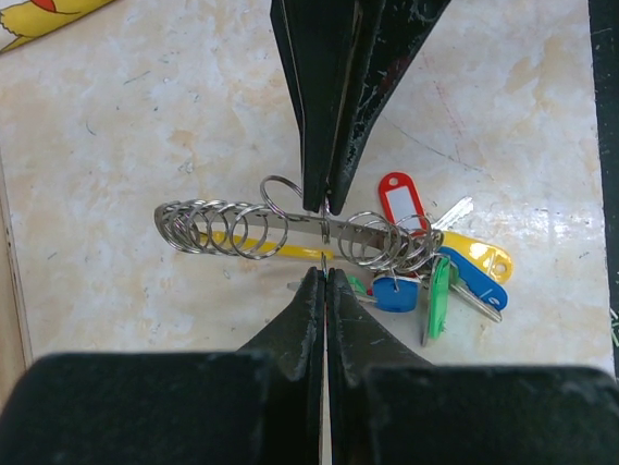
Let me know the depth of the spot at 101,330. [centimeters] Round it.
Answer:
About 29 centimeters from the camera.
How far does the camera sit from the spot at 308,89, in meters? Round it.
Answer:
Close to 0.12 meters.
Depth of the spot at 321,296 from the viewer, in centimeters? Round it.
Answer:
I'd say 12 centimeters.
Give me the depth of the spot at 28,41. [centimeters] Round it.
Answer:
Roughly 39 centimeters.
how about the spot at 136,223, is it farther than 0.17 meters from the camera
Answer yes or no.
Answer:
yes
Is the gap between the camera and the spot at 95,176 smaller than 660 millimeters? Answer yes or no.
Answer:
yes
